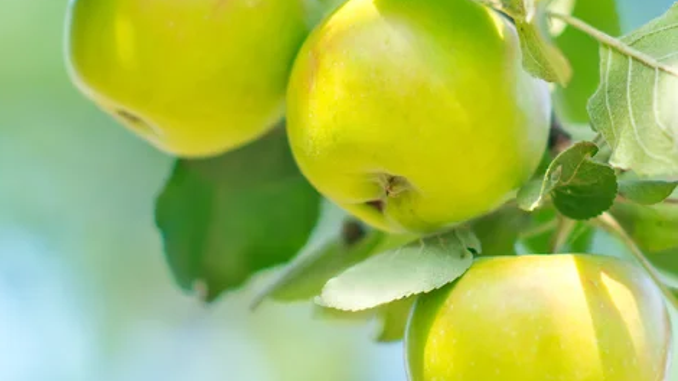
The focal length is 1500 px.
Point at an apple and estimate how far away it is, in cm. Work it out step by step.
Location: (538, 358)
Endpoints: (408, 378), (668, 338)
Span in the image = sqrt((668 - 408)**2 + (378 - 338)**2) = 263 px
Physical span ~ 6.9 cm
Distance from the camera = focal length * physical span / span in the image = 1500 * 6.9 / 263 = 39.4 cm
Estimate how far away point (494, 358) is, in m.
0.39
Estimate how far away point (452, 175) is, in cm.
40.8
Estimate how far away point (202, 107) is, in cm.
45.3
